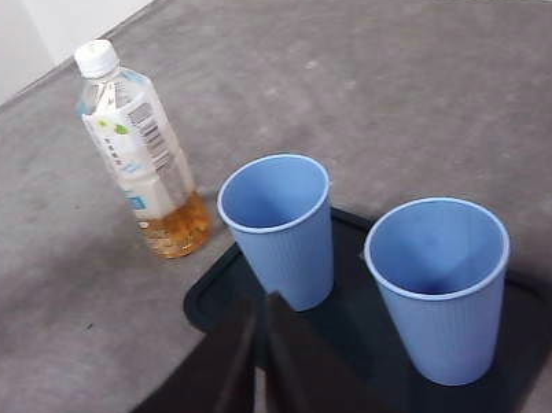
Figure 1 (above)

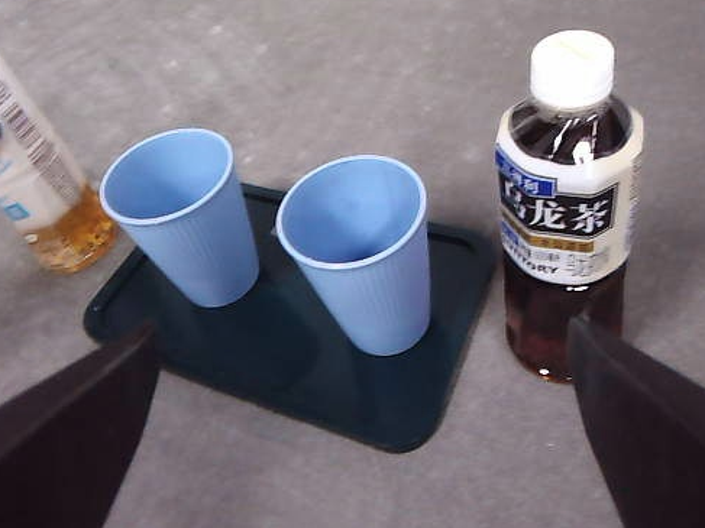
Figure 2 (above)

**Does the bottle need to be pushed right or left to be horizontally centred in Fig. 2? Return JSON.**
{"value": "left"}

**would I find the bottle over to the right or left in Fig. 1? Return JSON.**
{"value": "left"}

